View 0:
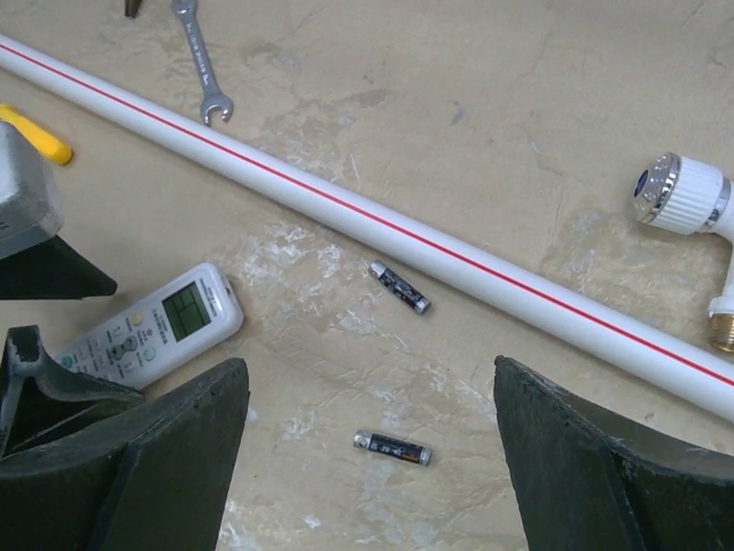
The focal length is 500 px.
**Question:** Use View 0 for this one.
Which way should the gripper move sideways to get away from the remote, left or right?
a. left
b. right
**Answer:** b

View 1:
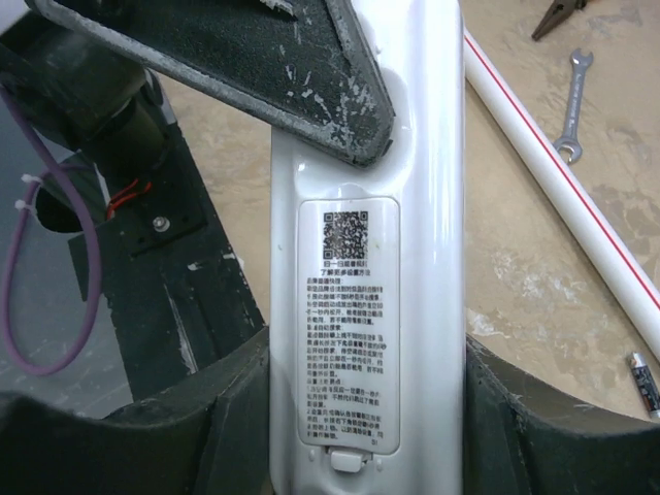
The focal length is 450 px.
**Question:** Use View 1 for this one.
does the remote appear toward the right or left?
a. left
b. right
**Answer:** b

